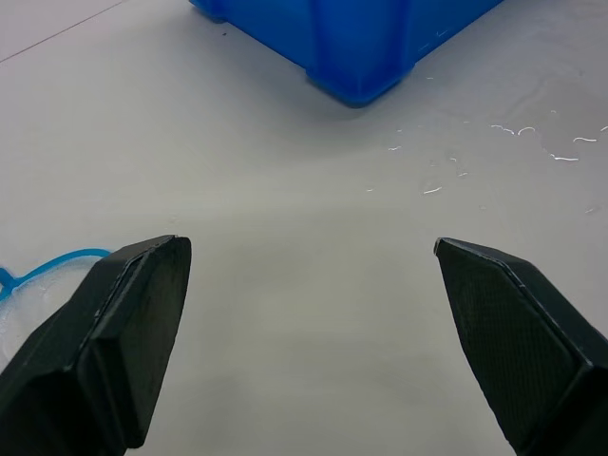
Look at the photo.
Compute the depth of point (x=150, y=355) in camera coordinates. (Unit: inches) Around 2.8 inches.
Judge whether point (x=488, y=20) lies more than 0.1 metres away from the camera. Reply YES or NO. YES.
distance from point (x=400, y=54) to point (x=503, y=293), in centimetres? Around 15.2 centimetres.
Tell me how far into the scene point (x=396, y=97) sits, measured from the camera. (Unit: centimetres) Around 20.1 centimetres.
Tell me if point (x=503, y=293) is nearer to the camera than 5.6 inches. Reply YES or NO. YES.
